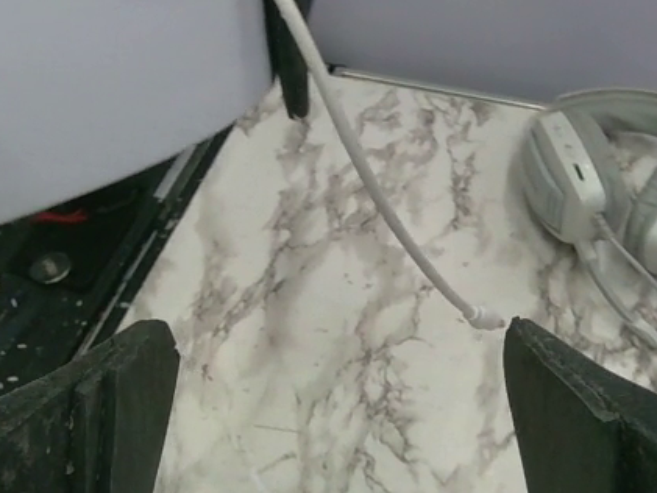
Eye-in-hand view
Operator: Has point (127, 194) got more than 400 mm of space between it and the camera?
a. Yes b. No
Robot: a
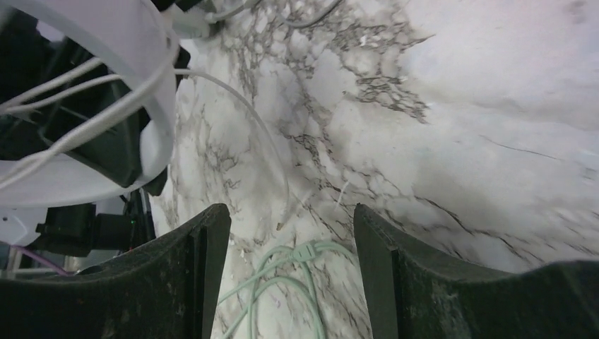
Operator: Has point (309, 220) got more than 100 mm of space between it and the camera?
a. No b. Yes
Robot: b
